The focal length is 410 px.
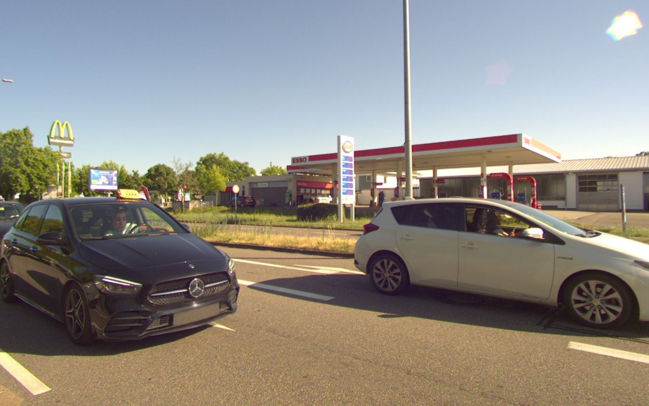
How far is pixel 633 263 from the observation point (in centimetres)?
495

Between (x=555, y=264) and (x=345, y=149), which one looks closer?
(x=555, y=264)

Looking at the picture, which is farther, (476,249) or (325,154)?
(325,154)

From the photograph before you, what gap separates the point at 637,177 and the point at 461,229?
51.0 m

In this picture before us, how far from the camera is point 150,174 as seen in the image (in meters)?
70.0

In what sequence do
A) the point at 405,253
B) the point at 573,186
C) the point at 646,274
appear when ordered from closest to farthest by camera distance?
1. the point at 646,274
2. the point at 405,253
3. the point at 573,186

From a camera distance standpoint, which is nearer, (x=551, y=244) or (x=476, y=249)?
(x=551, y=244)

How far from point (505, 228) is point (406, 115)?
4.29m

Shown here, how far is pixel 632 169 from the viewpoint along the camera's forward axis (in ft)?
154

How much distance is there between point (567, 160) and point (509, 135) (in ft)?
109

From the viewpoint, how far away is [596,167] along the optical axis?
50533 mm

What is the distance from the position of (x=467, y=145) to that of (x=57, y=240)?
3334 centimetres

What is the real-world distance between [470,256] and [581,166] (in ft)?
184

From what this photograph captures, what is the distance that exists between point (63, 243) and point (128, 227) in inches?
63.8

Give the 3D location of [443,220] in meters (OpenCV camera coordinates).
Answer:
(1.72, 0.24, 6.20)

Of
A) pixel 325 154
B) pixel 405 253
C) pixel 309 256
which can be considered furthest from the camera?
pixel 325 154

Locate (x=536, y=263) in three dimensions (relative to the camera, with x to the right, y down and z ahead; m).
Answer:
(2.51, 0.70, 5.15)

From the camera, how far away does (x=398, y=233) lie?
6.25 metres

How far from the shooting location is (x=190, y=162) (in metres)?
46.7

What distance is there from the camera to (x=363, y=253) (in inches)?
259

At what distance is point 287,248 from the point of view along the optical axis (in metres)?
11.4

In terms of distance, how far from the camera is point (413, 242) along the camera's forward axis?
611 centimetres

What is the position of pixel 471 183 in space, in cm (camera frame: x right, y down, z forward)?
(1974, -262, 5750)
